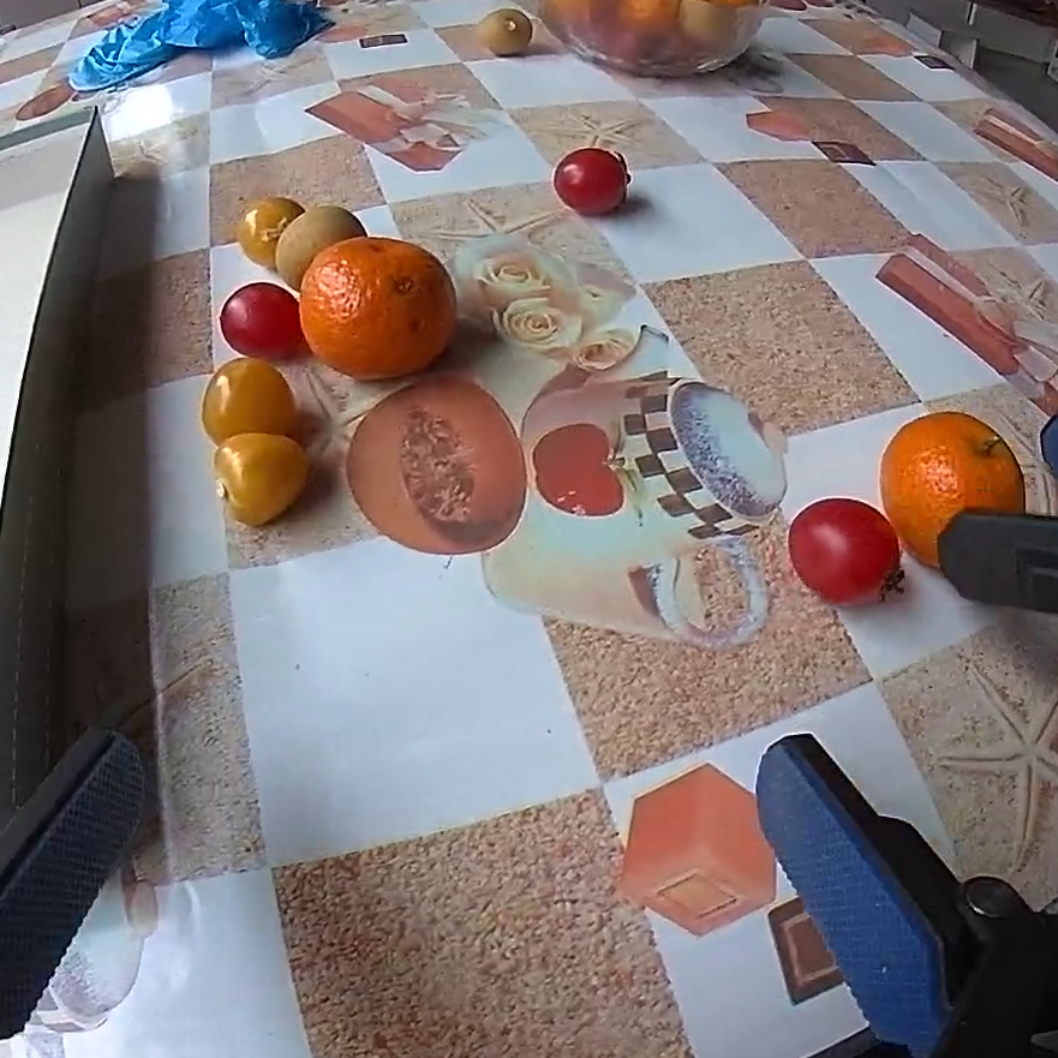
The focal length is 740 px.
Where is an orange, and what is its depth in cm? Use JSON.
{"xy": [375, 302], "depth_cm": 16.4}
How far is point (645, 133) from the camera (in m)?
0.264
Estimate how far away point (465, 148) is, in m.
0.258
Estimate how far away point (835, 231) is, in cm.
22.3
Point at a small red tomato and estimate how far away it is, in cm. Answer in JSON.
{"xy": [842, 545], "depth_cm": 13.3}
